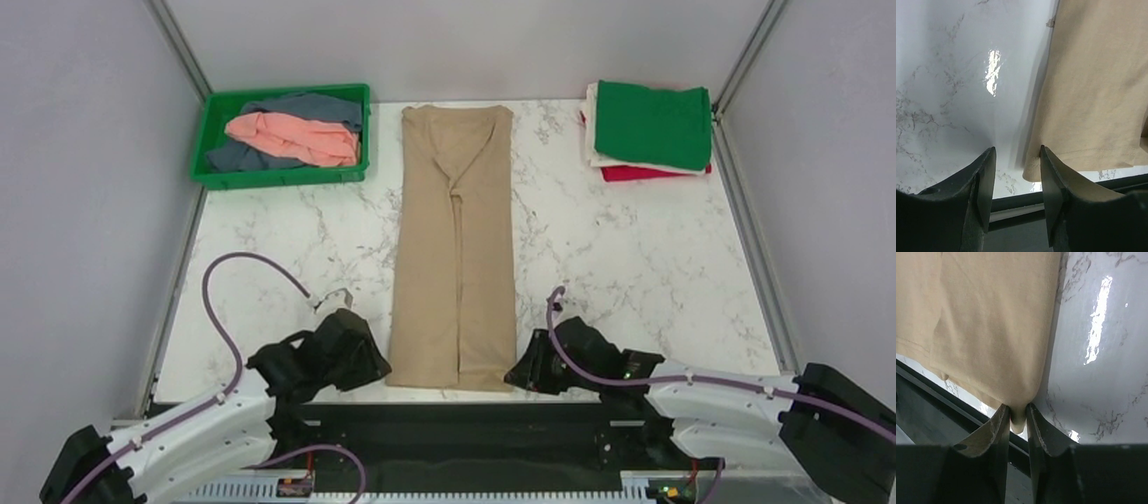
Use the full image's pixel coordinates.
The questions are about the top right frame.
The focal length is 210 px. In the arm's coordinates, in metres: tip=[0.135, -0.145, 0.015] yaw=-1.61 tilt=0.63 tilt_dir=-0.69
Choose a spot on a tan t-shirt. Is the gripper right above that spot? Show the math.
Tan t-shirt: pixel (1100, 78)
Going straight down, the gripper lands at: (1011, 146)
Offset right in the image ≈ 0.072 m
Offset up in the image ≈ 0.048 m
Image right, in the arm's axes = (cos(yaw), sin(yaw)) = (cos(-1.61), sin(-1.61)) = (-0.039, -0.999)
Image up, in the arm's axes = (-sin(yaw), cos(yaw)) = (0.999, -0.039)
Move = offset right × image right + offset up × image up = 0.072 × (-0.039, -0.999) + 0.048 × (0.999, -0.039) = (0.045, -0.074) m
Target = tip + move = (0.135, -0.145) + (0.045, -0.074) = (0.180, -0.219) m
Length of the move = √(0.045² + (-0.074)²) = 0.087 m
Lined up (within 0.02 m)? 0.087 ≥ 0.02, so no
